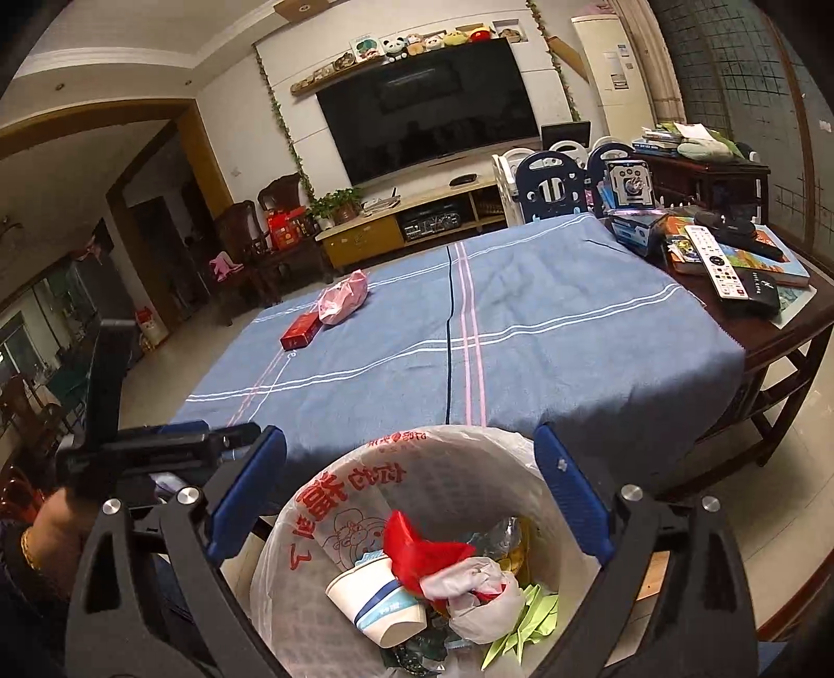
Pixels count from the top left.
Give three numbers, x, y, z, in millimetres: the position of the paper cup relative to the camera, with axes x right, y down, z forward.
-42, 241, 230
